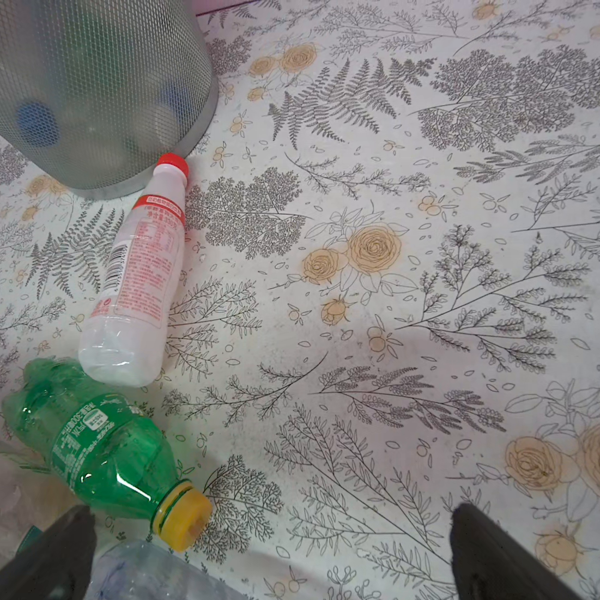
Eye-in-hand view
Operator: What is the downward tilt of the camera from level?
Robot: About 61°
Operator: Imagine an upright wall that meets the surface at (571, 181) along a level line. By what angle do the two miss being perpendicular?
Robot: About 0°
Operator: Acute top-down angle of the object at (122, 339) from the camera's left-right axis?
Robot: About 88°
